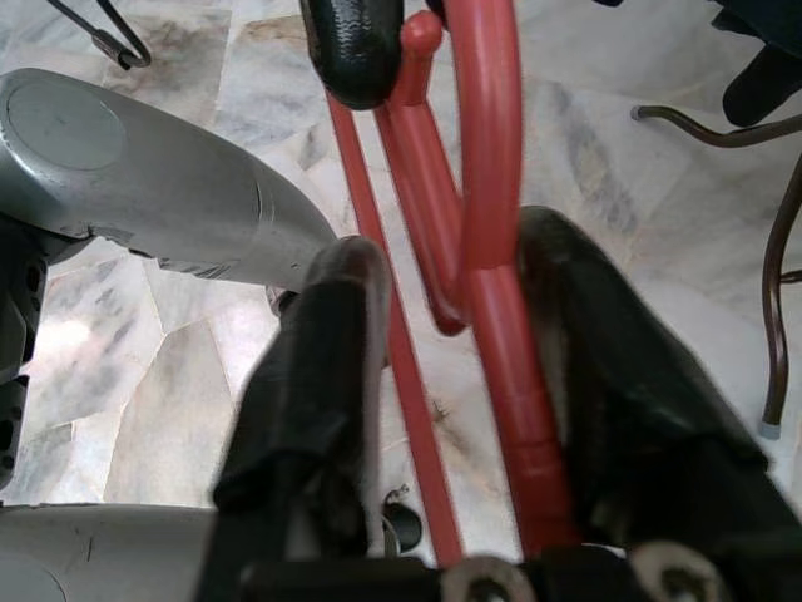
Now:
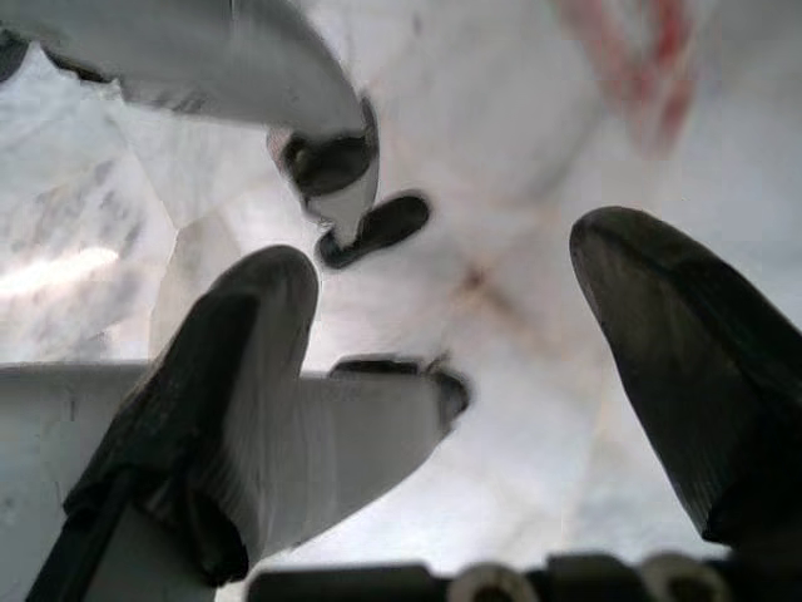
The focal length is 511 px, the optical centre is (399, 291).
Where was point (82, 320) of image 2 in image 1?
[53, 409]
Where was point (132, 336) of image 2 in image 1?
[101, 430]
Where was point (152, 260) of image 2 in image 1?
[135, 358]
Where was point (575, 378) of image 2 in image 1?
hidden
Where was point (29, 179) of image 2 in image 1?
hidden
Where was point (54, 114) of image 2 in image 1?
hidden
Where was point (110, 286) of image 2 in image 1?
[88, 378]
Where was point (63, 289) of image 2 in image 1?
[41, 374]
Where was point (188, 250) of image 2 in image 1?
[172, 353]
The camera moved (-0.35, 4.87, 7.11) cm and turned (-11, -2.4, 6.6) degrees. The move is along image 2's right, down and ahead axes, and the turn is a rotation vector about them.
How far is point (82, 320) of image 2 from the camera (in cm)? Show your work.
In image 1: (53, 409)
Lens distortion: small
Without the rotation = (53, 409) rotated by (11, 2.4, -6.6) degrees = (103, 343)
Shift in y = 343 - 320 = 23 px
Pixels from centre = 343 - 291 = 52 px
Depth = (focal length · move down - pixels from centre · move ahead) / shift = (511 · 4.87 - 52 · 7.11) / 23 = (2488.57 - 369.72) / 23 = 2118.85 / 23 = 92.1 cm
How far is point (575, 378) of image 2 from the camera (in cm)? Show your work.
In image 1: hidden, so can't triangulate
Depth by eye ≈ 69.3 cm
